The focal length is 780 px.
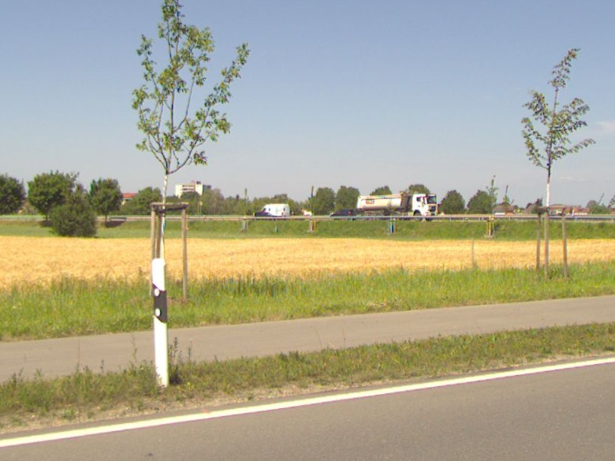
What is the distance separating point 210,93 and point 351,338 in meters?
7.01

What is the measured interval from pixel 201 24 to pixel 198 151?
7.45ft

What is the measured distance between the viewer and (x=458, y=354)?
757 centimetres

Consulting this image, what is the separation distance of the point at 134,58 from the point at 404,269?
9.03 m

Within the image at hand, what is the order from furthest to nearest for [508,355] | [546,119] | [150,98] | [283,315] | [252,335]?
1. [546,119]
2. [150,98]
3. [283,315]
4. [252,335]
5. [508,355]

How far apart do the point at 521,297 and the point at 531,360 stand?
7573mm

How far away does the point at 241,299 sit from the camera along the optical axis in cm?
1377

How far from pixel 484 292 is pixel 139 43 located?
26.3 feet

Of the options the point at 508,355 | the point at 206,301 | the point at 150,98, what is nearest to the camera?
the point at 508,355

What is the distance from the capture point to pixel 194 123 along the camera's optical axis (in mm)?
14258

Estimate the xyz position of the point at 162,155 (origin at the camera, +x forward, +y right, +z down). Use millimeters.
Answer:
(14330, -2727, -1350)

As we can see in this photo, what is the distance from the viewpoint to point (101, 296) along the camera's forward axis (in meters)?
14.0

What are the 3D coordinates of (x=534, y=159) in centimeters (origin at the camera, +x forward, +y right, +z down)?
(1956, 561, -170)

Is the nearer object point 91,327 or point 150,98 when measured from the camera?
point 91,327

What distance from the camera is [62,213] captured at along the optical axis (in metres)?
75.6

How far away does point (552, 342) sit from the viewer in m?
8.29

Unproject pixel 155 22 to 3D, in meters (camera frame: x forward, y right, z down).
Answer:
(13.99, -2.80, -3.68)

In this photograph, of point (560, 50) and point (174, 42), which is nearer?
point (174, 42)

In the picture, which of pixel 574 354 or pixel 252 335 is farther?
pixel 252 335

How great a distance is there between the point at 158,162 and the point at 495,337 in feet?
25.4

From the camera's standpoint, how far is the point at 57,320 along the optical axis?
1116 cm

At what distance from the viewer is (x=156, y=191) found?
46.8 ft

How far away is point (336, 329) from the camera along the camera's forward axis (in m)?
10.8
